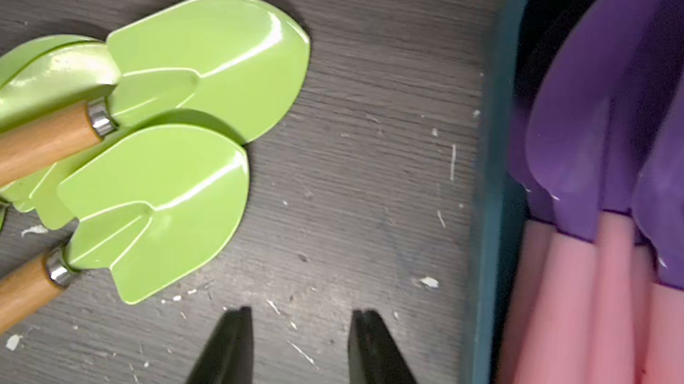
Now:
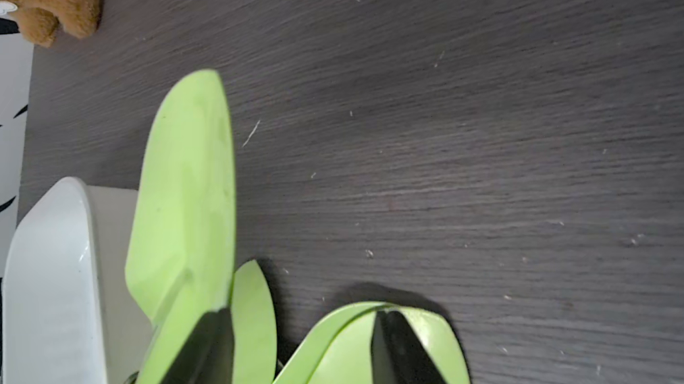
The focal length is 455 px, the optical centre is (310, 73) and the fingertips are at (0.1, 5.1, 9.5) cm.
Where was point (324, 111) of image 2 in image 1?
out of view
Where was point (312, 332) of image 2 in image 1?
[9, 53]
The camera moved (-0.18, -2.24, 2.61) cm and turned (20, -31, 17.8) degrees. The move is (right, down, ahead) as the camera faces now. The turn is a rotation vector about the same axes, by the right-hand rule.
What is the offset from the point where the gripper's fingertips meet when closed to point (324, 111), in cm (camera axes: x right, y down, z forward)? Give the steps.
In image 1: out of view, so can't triangulate
Depth by eye ≈ 27.3 cm
Right of the camera = (x - centre x) · depth / focal length = (324 - 310) · 27.3 / 455 = 0.8 cm
Down from the camera = (y - centre y) · depth / focal length = (111 - 73) · 27.3 / 455 = 2.3 cm
From the fingertips = (right, down, depth) - fingertips = (0.8, 2.3, 27.3) - (0.1, 5.1, 9.5) = (0.7, -2.8, 17.8) cm
Would the fingertips close on that exact spot? no
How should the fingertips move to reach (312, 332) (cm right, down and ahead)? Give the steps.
In image 1: (9, 53)
Lens distortion: small, but non-square pixels can throw off triangulation
Depth by eye ≈ 23.7 cm
Right of the camera ≈ 0.2 cm
Down from the camera ≈ 12.6 cm
From the fingertips = (right, down, depth) - fingertips = (0.2, 12.6, 23.7) - (0.1, 5.1, 9.5) = (0.1, 7.5, 14.2) cm
Would the fingertips close on that exact spot? no
